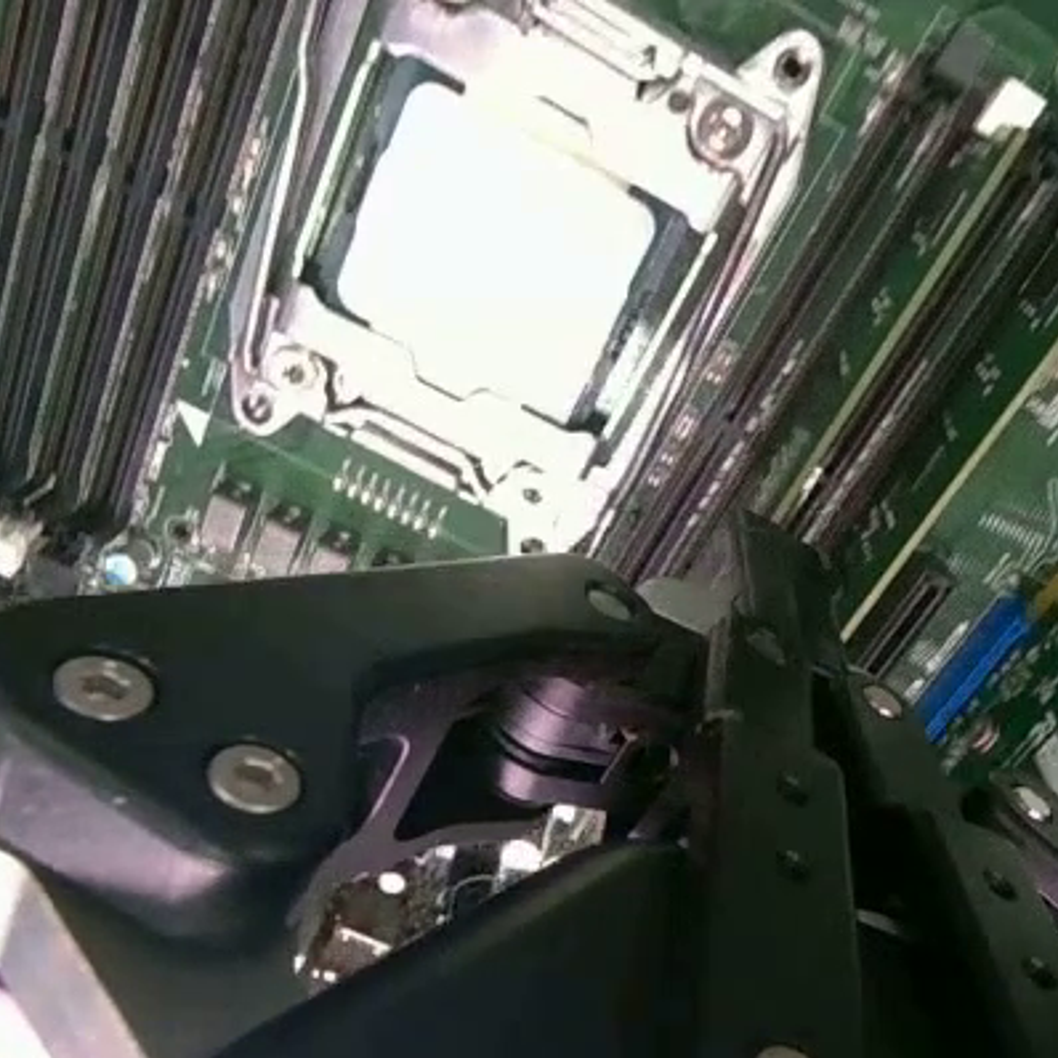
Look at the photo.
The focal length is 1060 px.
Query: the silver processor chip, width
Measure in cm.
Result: 4.3
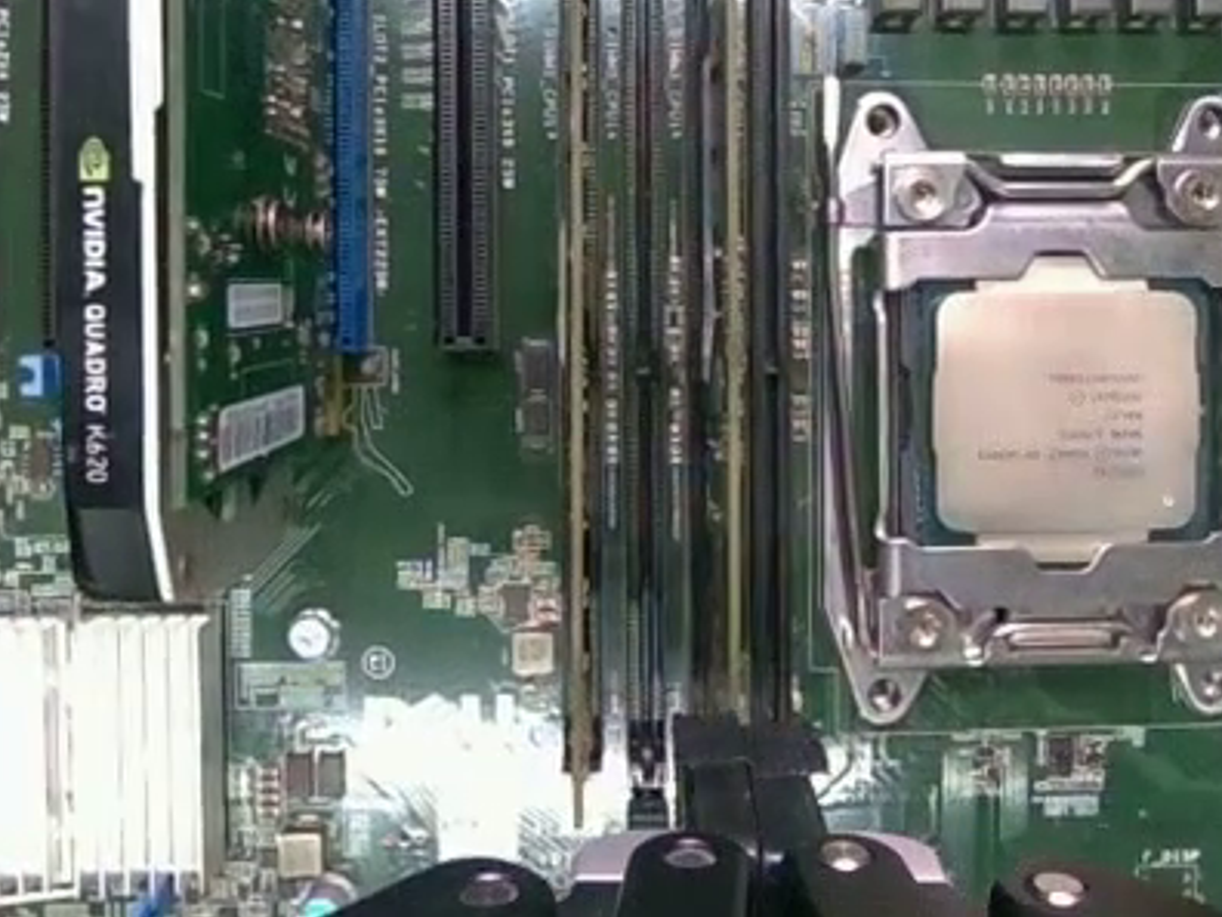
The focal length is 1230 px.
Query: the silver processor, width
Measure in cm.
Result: 4.4
